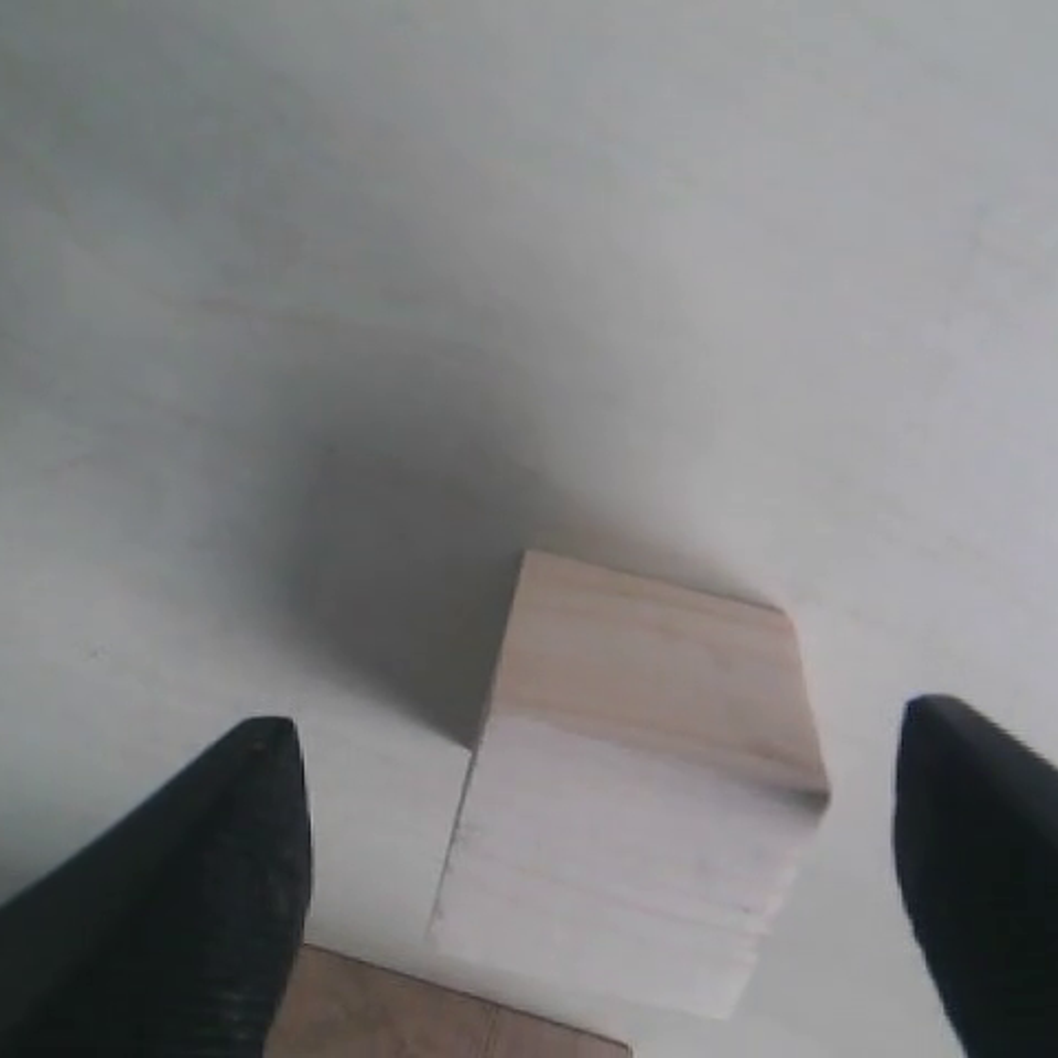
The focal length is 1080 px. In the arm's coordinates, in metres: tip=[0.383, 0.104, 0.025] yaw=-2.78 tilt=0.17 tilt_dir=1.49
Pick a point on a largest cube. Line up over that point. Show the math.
Largest cube: pixel (646, 792)
Where the gripper would land: (598, 767)
Offset right in the image ≈ 0.006 m
Offset up in the image ≈ -0.003 m
Image right, in the arm's axes = (cos(yaw), sin(yaw)) = (cos(-2.78), sin(-2.78)) = (-0.935, -0.354)
Image up, in the arm's axes = (-sin(yaw), cos(yaw)) = (0.354, -0.935)
Move = offset right × image right + offset up × image up = 0.006 × (-0.935, -0.354) + (-0.003) × (0.354, -0.935) = (-0.007, 0.001) m
New position = tip + move = (0.383, 0.104) + (-0.007, 0.001) = (0.376, 0.105) m
Distance to move = √((-0.007)² + 0.001²) = 0.007 m
Lined up already (within 0.02 m)? 0.007 < 0.02, so yes
